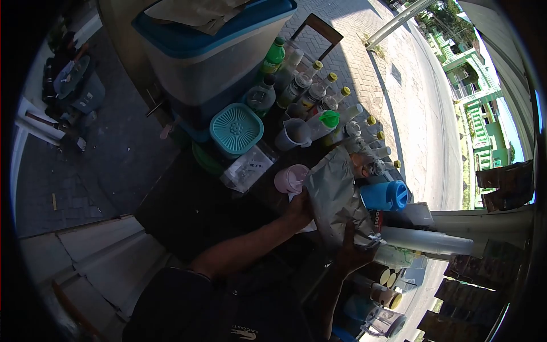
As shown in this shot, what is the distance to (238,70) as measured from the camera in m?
0.30

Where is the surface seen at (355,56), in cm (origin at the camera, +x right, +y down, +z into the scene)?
(129.8, -199.7, 231.2)

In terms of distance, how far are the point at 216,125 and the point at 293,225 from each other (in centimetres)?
33.1

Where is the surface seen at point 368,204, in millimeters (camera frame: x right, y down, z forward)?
(375, 136, 670)

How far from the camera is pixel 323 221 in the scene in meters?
0.40

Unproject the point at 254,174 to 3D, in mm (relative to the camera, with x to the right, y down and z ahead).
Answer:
(-88, 4, 621)

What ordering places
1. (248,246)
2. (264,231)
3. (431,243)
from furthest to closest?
(431,243) > (264,231) > (248,246)

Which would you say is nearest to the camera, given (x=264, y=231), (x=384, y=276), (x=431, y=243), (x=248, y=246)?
(x=248, y=246)

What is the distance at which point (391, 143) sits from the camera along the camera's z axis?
2.27m

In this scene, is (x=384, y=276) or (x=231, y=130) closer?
(x=231, y=130)

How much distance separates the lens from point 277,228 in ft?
1.24

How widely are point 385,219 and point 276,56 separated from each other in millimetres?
1007

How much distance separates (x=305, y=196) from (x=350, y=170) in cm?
14.0

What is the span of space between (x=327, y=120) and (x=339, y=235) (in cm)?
33.8

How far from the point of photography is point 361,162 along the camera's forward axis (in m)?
0.66

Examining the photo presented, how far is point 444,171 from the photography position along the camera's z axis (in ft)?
9.64

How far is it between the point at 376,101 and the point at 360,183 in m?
2.20

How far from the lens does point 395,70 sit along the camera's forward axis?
2.79 metres

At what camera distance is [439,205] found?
259.5cm

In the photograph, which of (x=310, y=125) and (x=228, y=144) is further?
(x=310, y=125)

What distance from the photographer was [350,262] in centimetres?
31.8

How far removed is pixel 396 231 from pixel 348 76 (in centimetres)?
223.8
